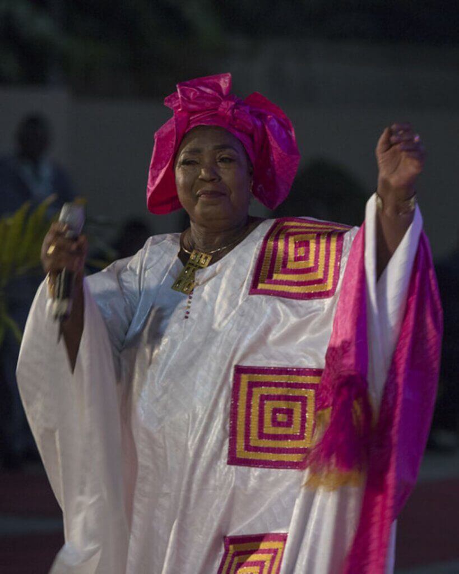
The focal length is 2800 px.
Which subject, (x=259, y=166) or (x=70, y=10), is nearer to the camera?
(x=259, y=166)

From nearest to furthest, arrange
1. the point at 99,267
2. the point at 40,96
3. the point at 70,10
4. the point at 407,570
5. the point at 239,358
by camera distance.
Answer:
the point at 239,358 < the point at 407,570 < the point at 99,267 < the point at 40,96 < the point at 70,10

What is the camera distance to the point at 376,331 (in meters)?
7.62

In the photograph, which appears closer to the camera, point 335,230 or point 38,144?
point 335,230

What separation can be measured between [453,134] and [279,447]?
17.9 metres

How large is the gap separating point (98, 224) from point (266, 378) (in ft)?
21.4

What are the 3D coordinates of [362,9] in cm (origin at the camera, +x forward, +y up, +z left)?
(3344, 331, -158)

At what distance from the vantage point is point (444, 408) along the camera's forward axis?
812 inches

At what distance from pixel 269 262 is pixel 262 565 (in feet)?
3.47

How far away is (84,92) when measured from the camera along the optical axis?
31297 millimetres

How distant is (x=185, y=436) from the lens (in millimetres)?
8203

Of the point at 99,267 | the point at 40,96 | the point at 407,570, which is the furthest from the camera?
the point at 40,96

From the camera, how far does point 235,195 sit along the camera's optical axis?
852 centimetres

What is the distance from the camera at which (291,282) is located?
27.5 ft

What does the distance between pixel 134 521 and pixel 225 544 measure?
0.45m

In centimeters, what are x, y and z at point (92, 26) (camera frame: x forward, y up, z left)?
(3048, 284, 149)

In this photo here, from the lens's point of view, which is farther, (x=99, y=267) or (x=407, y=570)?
(x=99, y=267)

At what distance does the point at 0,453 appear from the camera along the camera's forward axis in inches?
721

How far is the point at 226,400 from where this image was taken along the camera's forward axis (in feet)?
26.9

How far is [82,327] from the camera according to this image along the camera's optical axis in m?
8.34

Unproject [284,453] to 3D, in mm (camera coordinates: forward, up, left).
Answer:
(8117, -483, -159)

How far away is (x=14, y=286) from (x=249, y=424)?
8684mm

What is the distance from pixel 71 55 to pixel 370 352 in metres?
22.9
